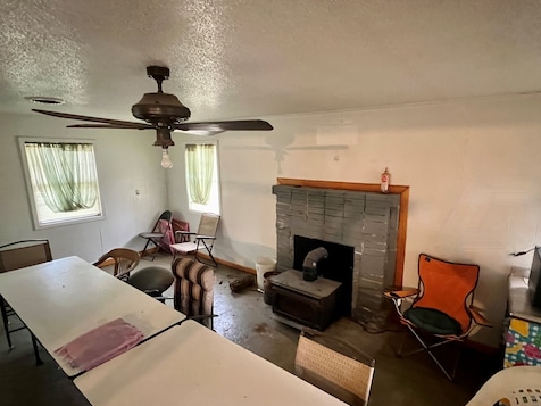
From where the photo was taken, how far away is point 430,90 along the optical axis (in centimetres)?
211

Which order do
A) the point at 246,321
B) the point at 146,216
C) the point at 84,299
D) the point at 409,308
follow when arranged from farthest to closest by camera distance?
the point at 146,216, the point at 246,321, the point at 409,308, the point at 84,299

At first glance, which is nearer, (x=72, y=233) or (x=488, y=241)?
(x=488, y=241)

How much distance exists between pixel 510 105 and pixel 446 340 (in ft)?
6.68

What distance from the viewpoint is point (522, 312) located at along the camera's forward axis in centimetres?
179

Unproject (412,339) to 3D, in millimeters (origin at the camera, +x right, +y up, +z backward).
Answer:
(1462, -1403, -2803)

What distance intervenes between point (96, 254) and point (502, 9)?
557 centimetres

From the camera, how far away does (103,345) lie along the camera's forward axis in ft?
5.32

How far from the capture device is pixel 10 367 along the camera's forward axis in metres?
2.66

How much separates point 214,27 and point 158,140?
1.01m

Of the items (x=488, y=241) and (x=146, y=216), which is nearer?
(x=488, y=241)

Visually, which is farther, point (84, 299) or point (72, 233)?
point (72, 233)

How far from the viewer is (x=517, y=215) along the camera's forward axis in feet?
7.45

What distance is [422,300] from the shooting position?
2696 millimetres

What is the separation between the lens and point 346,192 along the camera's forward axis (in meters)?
3.09

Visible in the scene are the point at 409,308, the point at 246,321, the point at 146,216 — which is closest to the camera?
the point at 409,308

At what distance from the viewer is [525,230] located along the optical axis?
2.25 m

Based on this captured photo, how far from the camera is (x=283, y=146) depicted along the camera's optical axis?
3821mm

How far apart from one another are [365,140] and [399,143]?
36cm

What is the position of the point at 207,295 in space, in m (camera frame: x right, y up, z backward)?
(-0.48, -0.72, -2.26)

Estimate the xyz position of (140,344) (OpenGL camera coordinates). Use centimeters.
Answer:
(-73, -80, -166)

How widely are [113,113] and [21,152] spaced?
5.11 ft

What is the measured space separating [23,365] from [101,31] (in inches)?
119
